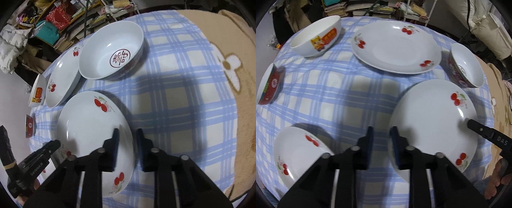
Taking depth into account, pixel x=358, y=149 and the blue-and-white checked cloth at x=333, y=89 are 12.1 cm apart.
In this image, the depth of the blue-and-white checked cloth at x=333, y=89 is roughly 15.4 cm.
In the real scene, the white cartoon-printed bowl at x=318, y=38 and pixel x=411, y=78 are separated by 19.1 cm, point to point.
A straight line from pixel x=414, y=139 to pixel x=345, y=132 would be 10.8 cm long.
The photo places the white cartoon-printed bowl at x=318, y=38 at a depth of 12.2 cm.
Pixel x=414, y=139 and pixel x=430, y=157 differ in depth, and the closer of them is pixel x=430, y=157.
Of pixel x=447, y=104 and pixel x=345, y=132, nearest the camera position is pixel x=345, y=132.
